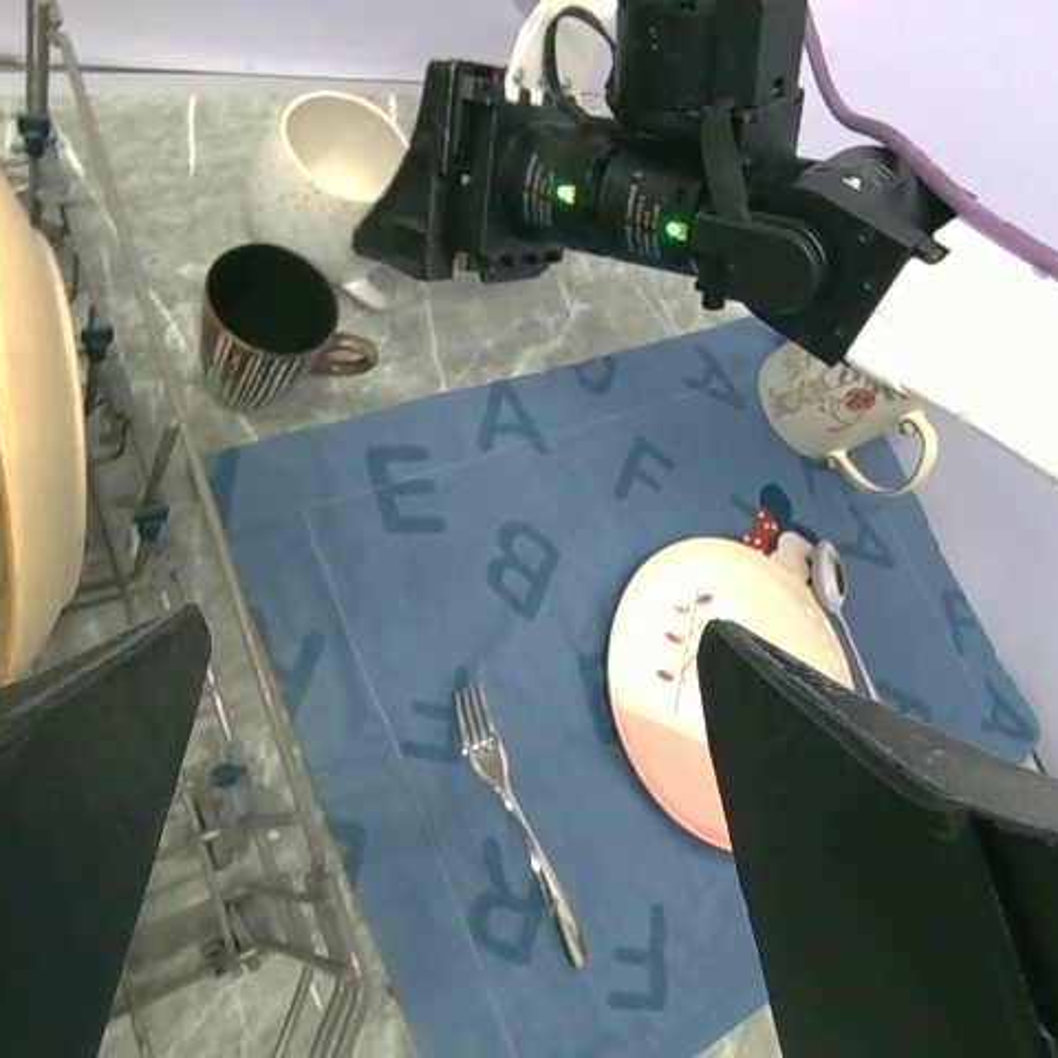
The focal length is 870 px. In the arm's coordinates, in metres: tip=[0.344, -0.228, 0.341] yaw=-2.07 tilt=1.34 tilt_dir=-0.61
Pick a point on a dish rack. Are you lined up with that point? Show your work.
Dish rack: at (245, 898)
Where the gripper would land, going straight down: (219, 793)
Offset right in the picture ≈ 0.037 m
Offset up in the picture ≈ -0.032 m
Picture right, in the arm's axes = (cos(yaw), sin(yaw)) = (cos(-2.07), sin(-2.07)) = (-0.479, -0.878)
Picture up, in the arm's axes = (-sin(yaw), cos(yaw)) = (0.878, -0.479)
Move = offset right × picture right + offset up × picture up = 0.037 × (-0.479, -0.878) + (-0.032) × (0.878, -0.479) = (-0.046, -0.017) m
Target = tip + move = (0.344, -0.228) + (-0.046, -0.017) = (0.298, -0.245) m
Length of the move = √((-0.046)² + (-0.017)²) = 0.049 m
Lined up (within 0.02 m)? 0.049 ≥ 0.02, so no
